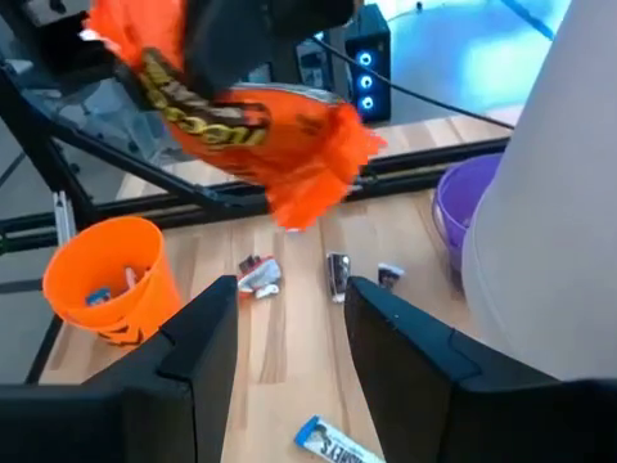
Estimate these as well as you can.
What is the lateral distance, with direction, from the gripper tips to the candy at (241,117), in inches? In the left-right direction, the candy at (241,117) is displaced from the claw by 0.6in left.
